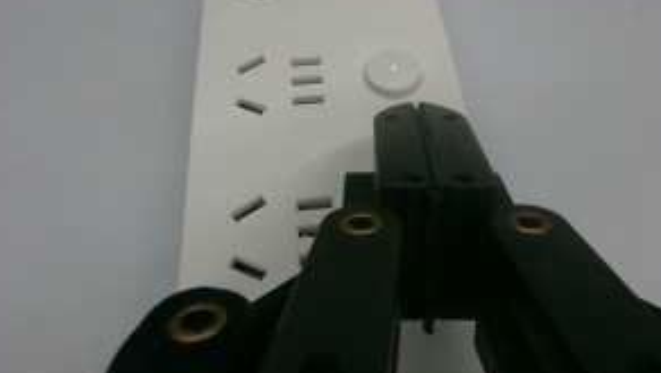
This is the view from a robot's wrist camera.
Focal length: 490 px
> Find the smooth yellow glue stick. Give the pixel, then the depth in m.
I can't find the smooth yellow glue stick in this picture.
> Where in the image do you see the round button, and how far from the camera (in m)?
[392, 73], 0.12 m
